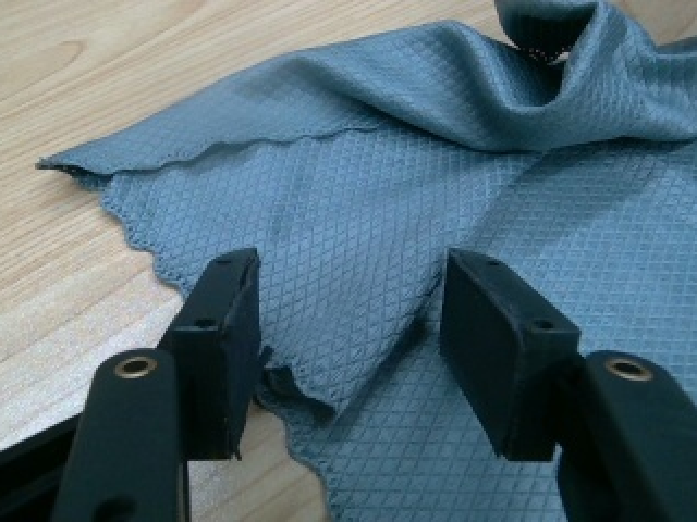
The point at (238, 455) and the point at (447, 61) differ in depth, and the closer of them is the point at (238, 455).
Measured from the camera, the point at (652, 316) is 103 mm away.
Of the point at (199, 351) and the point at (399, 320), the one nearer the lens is the point at (199, 351).
